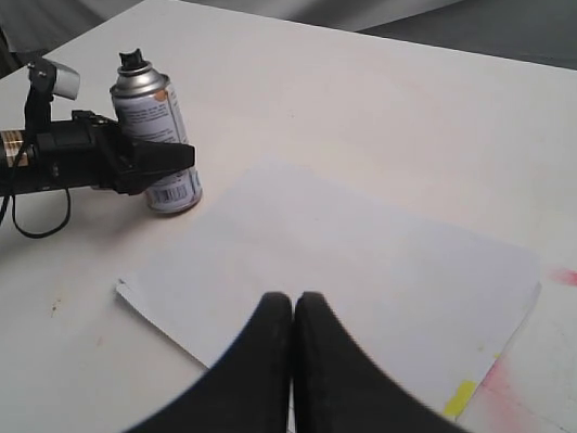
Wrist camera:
distance from point (65, 232) to point (73, 1)?
Options: 153.9 cm | 85.9 cm

153.9 cm

Which one is farther, camera-wise: point (39, 93) or point (206, 380)?
Options: point (206, 380) | point (39, 93)

point (39, 93)

Compute the depth of point (329, 258) in camera coordinates.
Options: 25.1 cm | 48.6 cm

48.6 cm

